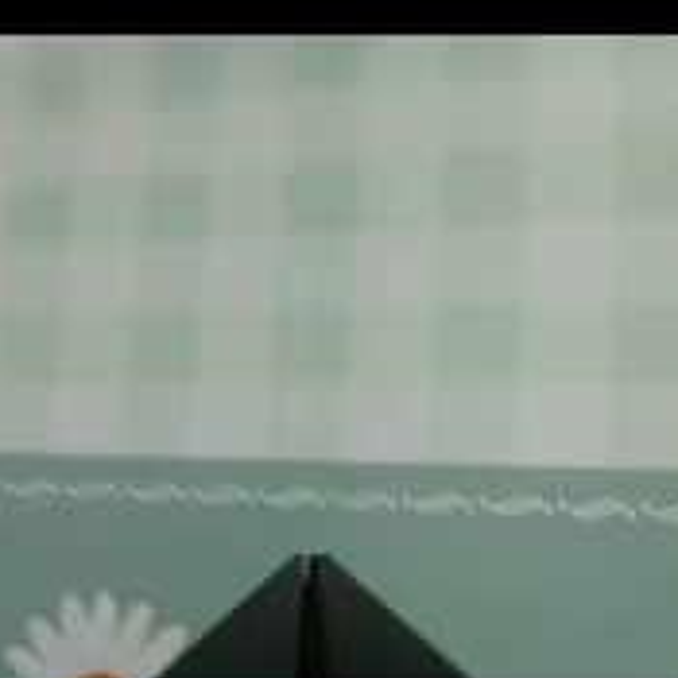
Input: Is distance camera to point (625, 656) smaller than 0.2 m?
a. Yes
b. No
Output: b
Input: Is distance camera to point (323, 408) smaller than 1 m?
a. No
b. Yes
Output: b
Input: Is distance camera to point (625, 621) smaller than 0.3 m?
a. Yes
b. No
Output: b
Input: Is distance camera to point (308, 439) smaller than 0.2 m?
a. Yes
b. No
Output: b
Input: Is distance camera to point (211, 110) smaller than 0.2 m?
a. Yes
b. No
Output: b
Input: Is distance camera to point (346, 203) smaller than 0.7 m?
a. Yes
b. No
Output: a
